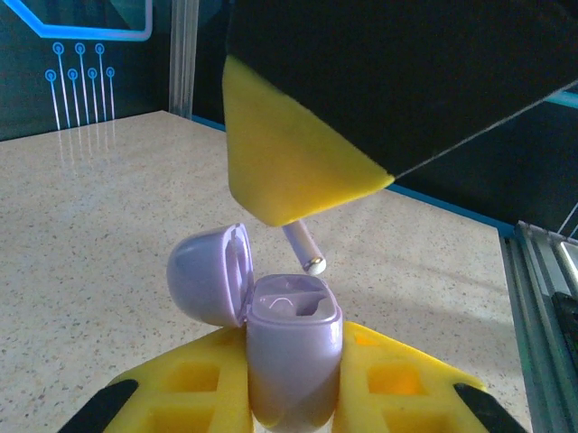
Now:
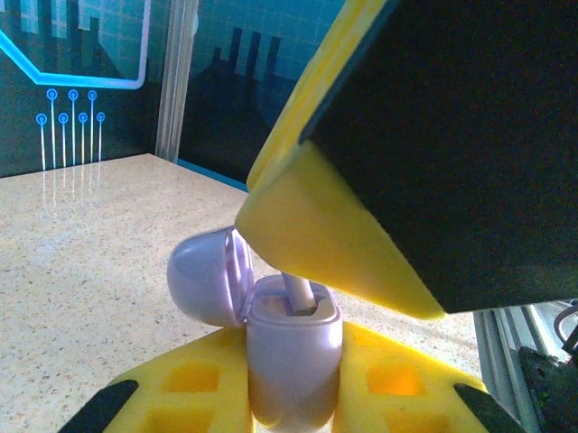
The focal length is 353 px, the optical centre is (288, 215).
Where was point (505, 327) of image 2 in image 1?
[537, 273]
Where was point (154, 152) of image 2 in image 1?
[168, 108]
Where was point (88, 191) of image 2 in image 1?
[105, 149]
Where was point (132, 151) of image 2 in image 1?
[145, 108]
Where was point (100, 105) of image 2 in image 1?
[109, 60]
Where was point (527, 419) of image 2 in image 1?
[561, 363]
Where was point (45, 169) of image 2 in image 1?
[60, 128]
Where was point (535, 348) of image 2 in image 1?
[569, 293]
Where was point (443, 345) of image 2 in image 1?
[473, 292]
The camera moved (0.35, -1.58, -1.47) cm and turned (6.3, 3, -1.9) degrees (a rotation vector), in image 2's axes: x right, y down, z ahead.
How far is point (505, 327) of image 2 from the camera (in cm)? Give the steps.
In image 1: (537, 273)
Lens distortion: small
Corrected for the turn = (537, 273) rotated by (-6.3, -3, 1.9) degrees = (513, 319)
Shift in x = 513 - 505 = 8 px, too small to triangulate
Estimated depth: about 49.1 cm
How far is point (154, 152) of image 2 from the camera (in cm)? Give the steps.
In image 1: (168, 108)
Lens distortion: small
Corrected for the turn = (168, 108) rotated by (-6.3, -3, 1.9) degrees = (154, 143)
Shift in y = 143 - 152 = -9 px, too small to triangulate
Estimated depth: about 81.7 cm
